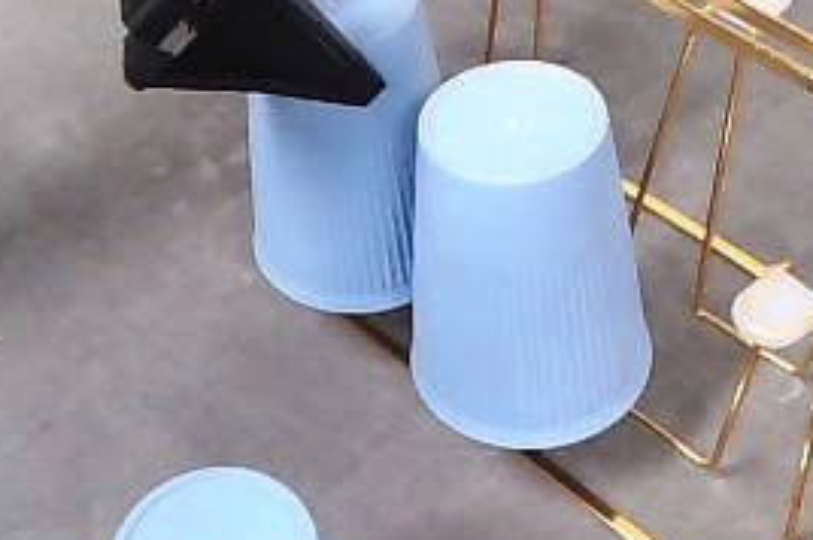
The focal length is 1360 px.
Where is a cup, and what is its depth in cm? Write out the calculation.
Position in the image: (532, 338)
Edge pixels: (530, 62), (530, 447)
Apparent span = 447 − 62 = 385 px
Actual span ≈ 12.5 cm
Depth = focal length × actual span / apparent span = 1360 × 12.5 / 385 = 44.2 cm
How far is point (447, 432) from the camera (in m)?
0.506
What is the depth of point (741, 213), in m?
0.565
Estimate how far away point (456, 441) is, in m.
0.502
